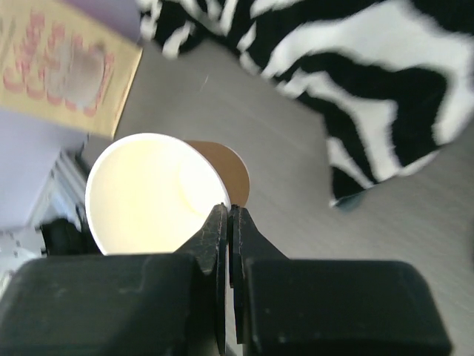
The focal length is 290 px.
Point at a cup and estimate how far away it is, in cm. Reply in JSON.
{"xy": [153, 189], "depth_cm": 19.0}
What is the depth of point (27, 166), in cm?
74.0
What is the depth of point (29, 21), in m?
0.479
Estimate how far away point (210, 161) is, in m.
0.146
